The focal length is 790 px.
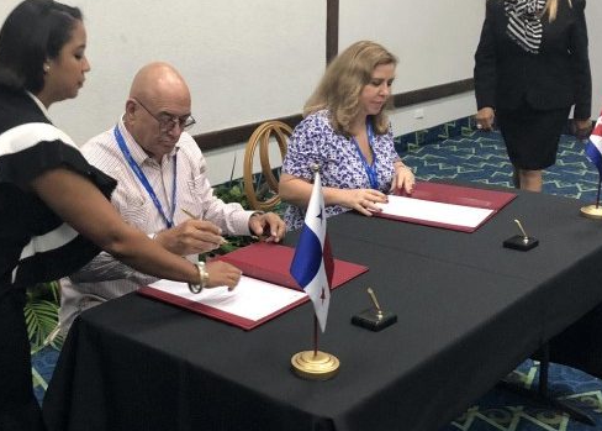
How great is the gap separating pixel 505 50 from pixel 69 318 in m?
2.94

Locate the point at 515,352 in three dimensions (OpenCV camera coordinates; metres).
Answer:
(0.48, 0.31, 1.81)

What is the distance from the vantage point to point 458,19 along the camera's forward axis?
7.67 meters

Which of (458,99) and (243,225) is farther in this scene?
(458,99)

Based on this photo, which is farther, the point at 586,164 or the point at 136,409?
the point at 586,164

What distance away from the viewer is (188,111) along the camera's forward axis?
214 centimetres

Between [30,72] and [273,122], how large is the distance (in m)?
2.45

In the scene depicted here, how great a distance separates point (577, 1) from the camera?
4213mm

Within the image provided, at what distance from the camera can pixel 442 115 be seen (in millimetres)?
7608

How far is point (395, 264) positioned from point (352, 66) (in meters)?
0.93

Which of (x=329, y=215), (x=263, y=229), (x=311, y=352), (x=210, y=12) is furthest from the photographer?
(x=210, y=12)

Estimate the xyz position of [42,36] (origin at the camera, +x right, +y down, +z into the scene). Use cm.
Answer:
(-52, -36, 158)

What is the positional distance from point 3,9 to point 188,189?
2.08 metres

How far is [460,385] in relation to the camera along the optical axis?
1.63 meters

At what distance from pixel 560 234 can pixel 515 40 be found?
2.22 metres

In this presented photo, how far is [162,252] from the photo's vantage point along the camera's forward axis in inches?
65.8

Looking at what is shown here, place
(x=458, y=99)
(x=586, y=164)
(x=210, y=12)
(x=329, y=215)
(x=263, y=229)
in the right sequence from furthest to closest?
(x=458, y=99), (x=586, y=164), (x=210, y=12), (x=329, y=215), (x=263, y=229)

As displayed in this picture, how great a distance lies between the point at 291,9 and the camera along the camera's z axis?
5.57m

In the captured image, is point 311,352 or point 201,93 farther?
point 201,93

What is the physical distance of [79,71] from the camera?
1.66m

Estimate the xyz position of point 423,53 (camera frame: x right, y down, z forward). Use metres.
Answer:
(1.12, -1.47, 7.26)

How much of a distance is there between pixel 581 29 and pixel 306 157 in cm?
220

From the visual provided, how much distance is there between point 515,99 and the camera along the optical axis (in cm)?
430
